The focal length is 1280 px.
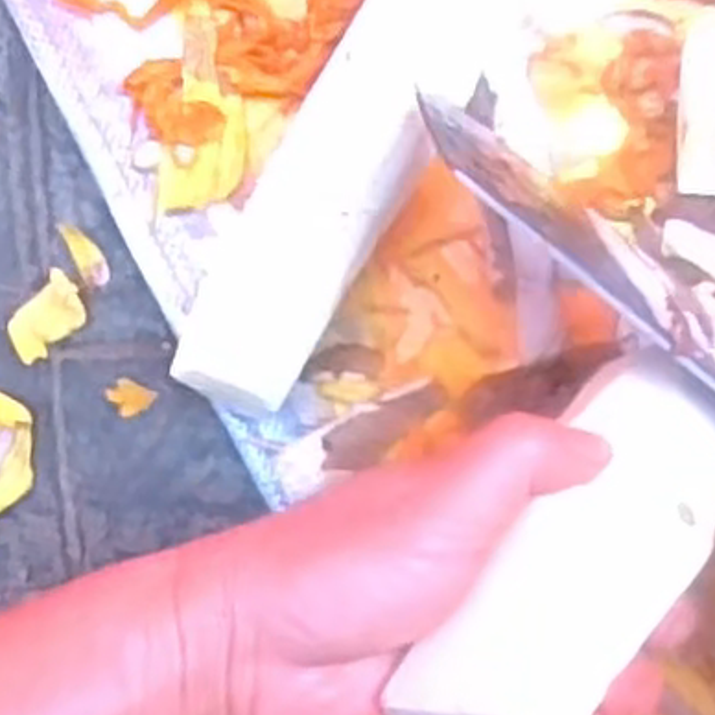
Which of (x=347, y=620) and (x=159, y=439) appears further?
(x=159, y=439)

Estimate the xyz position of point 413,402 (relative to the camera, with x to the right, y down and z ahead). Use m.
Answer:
(0.019, 0.015, 0.428)

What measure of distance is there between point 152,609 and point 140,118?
20.0 centimetres

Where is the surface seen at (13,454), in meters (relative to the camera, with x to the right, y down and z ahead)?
(-0.123, 0.035, 0.457)

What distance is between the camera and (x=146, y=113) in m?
0.44

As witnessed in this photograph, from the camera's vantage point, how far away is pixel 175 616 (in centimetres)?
30.3

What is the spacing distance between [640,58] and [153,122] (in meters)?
0.16

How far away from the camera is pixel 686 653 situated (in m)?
0.41

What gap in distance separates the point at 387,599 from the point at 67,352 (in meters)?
0.20

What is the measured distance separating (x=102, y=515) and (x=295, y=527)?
0.533ft

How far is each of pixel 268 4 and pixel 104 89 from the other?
6.3 centimetres

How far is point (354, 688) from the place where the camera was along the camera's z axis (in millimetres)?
313

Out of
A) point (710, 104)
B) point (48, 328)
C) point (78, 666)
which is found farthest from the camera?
point (48, 328)

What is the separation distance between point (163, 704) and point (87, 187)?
21.4cm

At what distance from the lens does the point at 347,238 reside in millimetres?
402

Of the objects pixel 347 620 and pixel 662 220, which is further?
pixel 662 220

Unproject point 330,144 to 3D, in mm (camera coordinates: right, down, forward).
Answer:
(-8, -67, 406)

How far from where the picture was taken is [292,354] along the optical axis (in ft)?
1.35

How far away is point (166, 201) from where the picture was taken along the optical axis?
1.448 feet

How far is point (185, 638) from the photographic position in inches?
11.86

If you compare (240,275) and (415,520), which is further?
(240,275)

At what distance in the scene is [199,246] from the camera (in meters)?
0.45

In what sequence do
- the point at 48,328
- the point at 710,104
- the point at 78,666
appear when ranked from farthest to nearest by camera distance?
the point at 48,328 → the point at 710,104 → the point at 78,666
